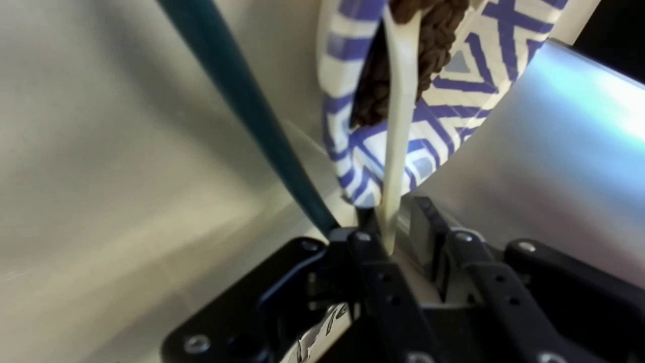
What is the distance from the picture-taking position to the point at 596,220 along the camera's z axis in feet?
0.710

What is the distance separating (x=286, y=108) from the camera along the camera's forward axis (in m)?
0.133

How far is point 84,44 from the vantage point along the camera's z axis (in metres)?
0.074

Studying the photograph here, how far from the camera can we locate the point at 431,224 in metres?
0.142

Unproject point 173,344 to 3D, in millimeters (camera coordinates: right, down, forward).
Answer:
(-33, 35, 80)

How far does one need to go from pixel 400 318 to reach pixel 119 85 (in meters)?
0.082

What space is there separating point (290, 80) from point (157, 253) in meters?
0.078

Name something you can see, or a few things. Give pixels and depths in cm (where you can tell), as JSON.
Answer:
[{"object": "white plastic spoon", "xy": [401, 101], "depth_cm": 12.0}, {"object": "blue-green cable", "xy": [237, 90]}]

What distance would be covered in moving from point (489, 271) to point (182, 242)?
105 millimetres

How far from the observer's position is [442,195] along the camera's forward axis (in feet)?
0.777

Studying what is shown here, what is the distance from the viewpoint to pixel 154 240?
0.127 meters

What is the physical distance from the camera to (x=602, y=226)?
214mm

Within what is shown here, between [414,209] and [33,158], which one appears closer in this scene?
[33,158]

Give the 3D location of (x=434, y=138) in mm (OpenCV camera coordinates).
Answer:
(53, -21, 177)

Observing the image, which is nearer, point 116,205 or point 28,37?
point 28,37

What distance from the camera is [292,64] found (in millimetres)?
121

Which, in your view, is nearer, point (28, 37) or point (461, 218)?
point (28, 37)

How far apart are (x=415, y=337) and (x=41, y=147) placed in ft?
0.293
